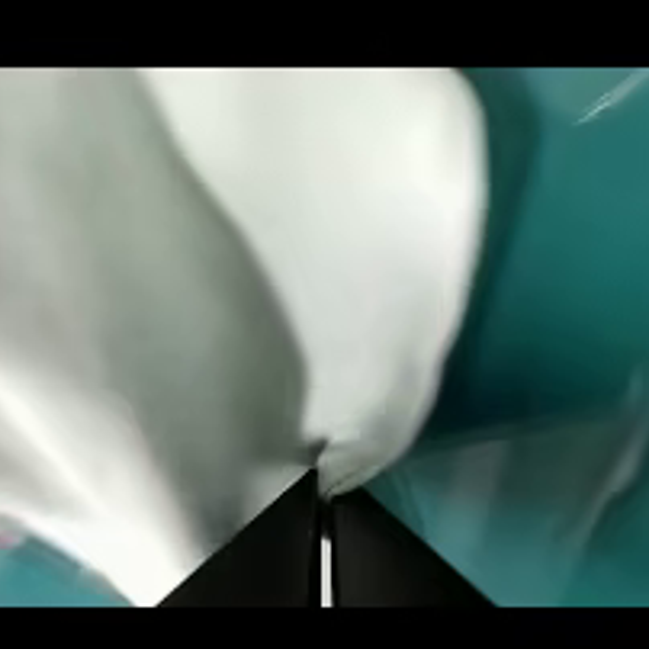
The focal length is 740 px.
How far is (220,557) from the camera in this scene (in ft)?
0.384

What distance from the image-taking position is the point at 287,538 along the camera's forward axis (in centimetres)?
12.6

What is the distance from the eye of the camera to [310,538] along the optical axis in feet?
0.431

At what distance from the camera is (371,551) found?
12.1 centimetres

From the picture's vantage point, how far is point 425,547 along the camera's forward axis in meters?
0.122

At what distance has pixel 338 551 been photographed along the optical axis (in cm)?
13.0

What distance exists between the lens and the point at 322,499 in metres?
0.147

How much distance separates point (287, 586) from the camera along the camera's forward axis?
0.364 feet

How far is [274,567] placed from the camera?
0.375ft
